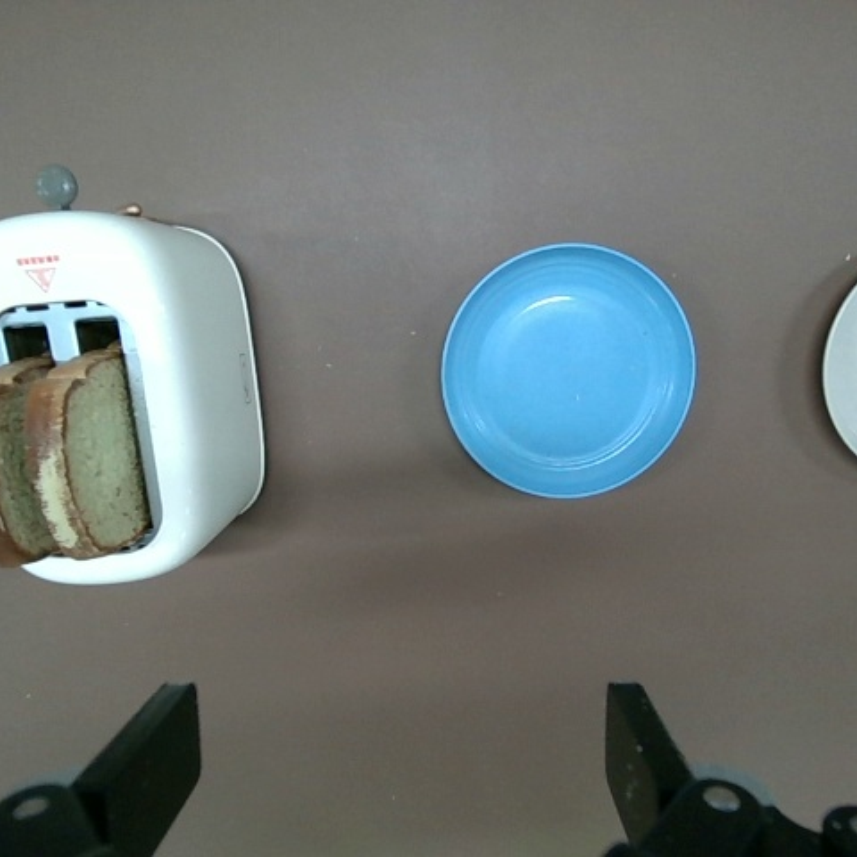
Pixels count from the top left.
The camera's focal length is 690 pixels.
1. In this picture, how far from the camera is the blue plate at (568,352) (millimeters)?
The camera is 553 millimeters from the blue plate at (568,352).
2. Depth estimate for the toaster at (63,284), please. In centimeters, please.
The camera is 38.9 centimeters from the toaster at (63,284).
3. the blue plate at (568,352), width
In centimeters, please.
It's about 19.9 centimeters across.
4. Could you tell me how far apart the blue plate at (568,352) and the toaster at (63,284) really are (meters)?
approx 0.355 meters
